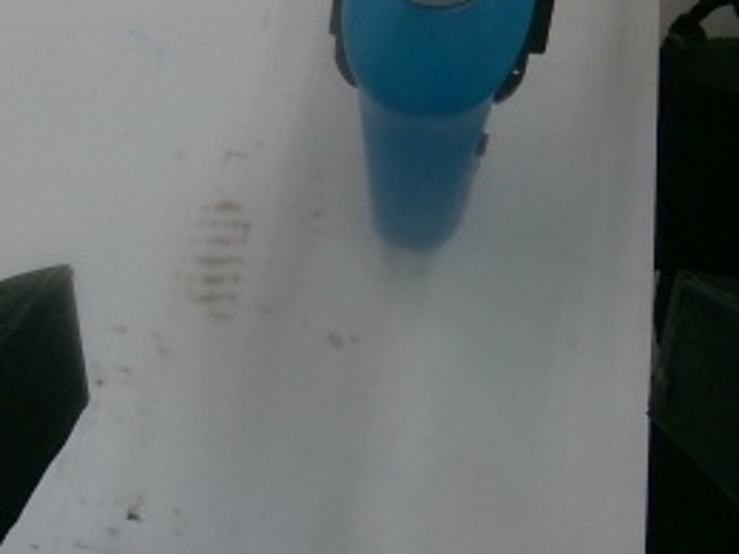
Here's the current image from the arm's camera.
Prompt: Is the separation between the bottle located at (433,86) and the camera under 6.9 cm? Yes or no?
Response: No

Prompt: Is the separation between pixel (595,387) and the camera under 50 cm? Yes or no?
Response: Yes

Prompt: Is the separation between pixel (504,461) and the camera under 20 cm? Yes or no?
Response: No

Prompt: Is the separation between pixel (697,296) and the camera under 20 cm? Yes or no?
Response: Yes

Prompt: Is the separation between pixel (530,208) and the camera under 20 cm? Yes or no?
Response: No

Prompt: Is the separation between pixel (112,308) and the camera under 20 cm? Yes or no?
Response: No

